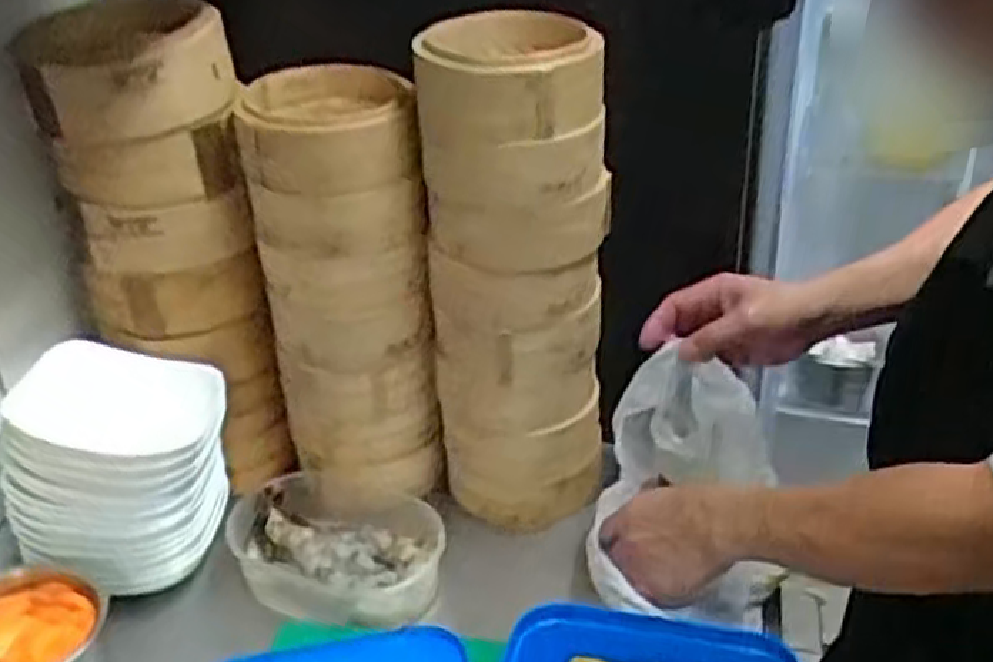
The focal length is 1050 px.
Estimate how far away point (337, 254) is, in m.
0.876
